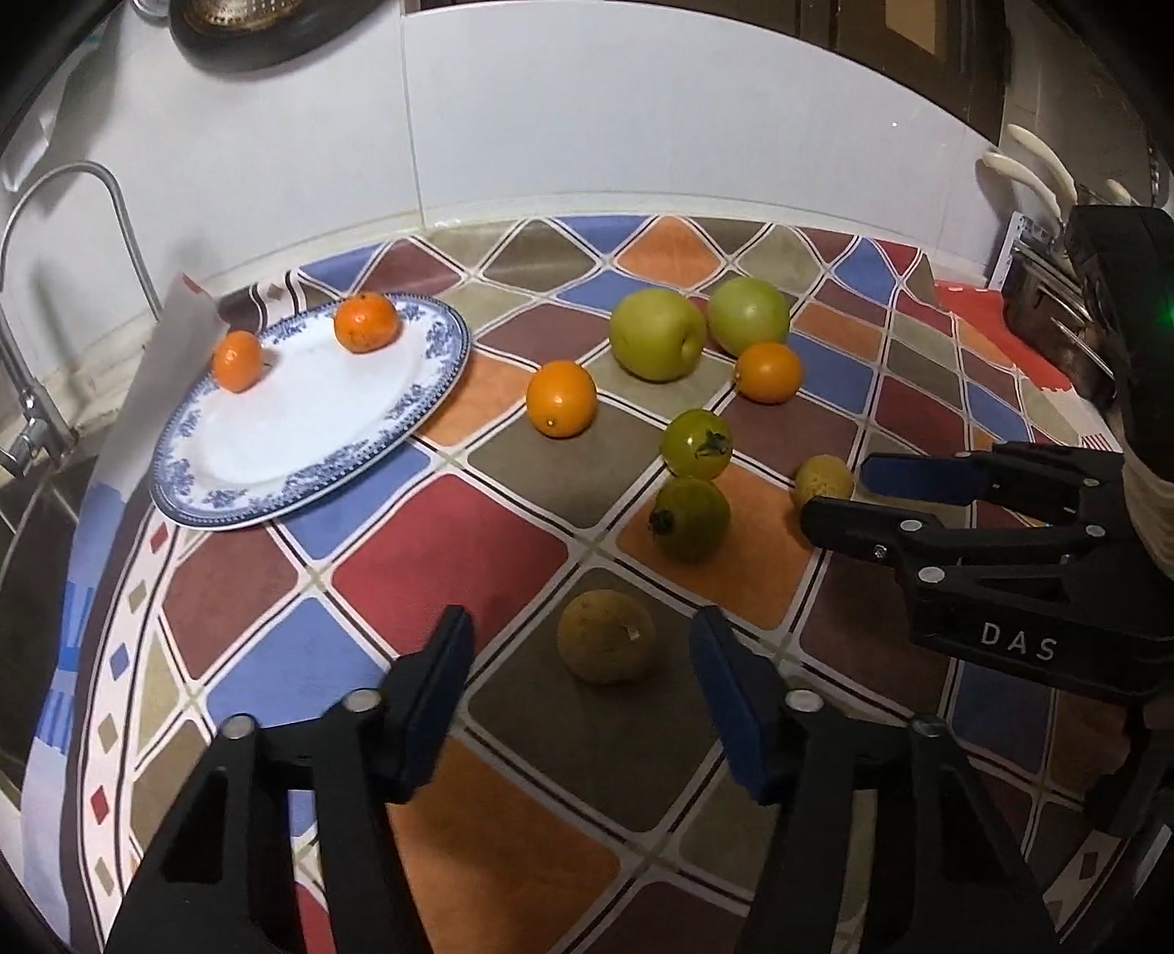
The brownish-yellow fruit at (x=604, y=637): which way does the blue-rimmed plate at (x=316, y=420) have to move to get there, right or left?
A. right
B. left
A
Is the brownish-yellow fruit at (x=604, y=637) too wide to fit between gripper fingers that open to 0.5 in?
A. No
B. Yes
B
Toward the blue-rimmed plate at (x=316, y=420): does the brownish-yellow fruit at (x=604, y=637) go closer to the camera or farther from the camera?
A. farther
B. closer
A
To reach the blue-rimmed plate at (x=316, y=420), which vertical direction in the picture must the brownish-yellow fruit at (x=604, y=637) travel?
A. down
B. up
B
